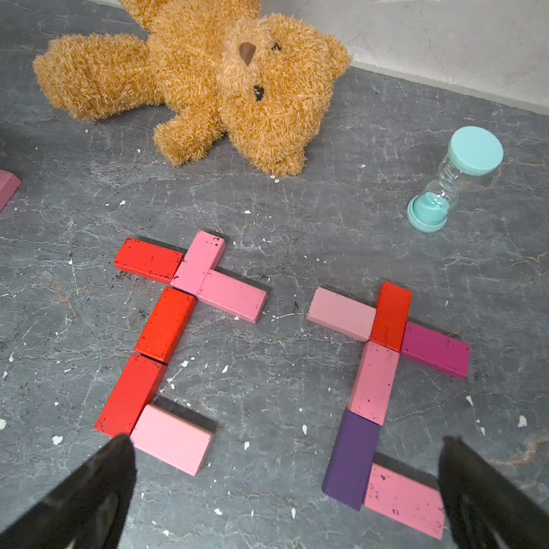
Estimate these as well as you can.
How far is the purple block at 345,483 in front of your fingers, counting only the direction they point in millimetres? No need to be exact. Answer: 84 millimeters
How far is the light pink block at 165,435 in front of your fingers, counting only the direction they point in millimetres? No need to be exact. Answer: 103 millimeters
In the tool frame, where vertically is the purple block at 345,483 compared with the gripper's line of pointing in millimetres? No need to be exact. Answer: 153 millimeters down
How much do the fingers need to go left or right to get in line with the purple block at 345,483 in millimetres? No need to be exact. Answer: 41 millimeters right
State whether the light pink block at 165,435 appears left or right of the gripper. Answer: left
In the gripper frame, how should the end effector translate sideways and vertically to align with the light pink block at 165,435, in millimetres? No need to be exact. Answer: 102 millimeters left; 129 millimeters down
